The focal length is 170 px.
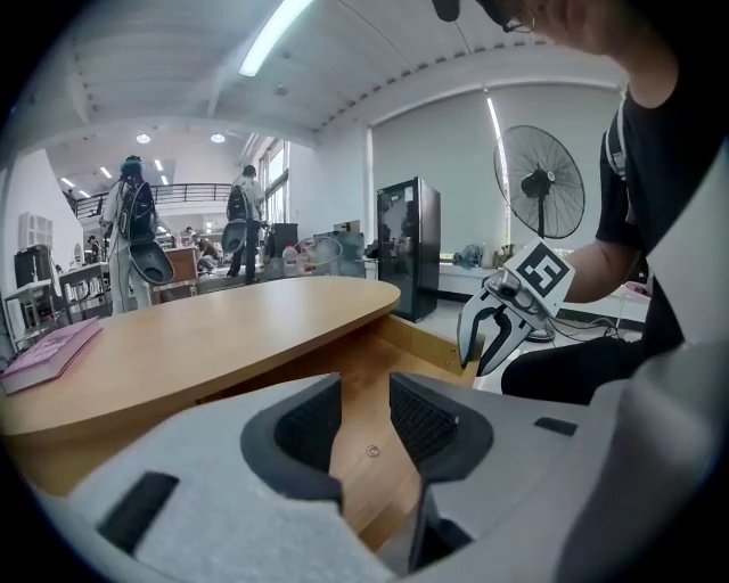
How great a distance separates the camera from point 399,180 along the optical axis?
2.12 m

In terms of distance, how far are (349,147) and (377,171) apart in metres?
0.66

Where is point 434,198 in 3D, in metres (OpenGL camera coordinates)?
(0.574, 0.728, -1.243)

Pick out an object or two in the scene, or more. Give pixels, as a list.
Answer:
- small screw [373, 452]

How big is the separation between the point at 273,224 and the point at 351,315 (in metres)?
3.15

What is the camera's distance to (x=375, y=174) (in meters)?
2.33

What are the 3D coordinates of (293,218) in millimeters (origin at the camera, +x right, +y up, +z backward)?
(-1640, 1634, -3667)

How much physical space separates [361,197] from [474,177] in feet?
4.98

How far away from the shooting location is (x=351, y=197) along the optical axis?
8.105 ft

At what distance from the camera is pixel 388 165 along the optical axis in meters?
2.16

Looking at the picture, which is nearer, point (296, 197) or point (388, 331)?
point (388, 331)

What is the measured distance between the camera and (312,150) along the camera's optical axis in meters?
2.83

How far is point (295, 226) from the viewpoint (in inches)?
120.32

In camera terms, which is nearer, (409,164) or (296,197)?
(409,164)

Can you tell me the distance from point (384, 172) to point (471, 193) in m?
1.26

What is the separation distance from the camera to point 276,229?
9.119 feet

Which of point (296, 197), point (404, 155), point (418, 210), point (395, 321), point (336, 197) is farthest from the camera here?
point (296, 197)

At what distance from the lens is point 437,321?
129.1 centimetres
